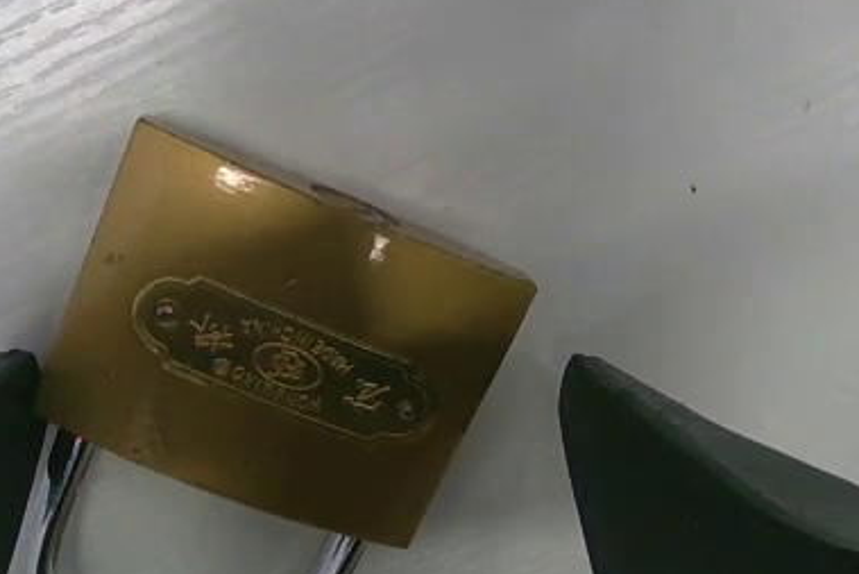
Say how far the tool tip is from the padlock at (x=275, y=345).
The padlock at (x=275, y=345) is 1.7 cm away.
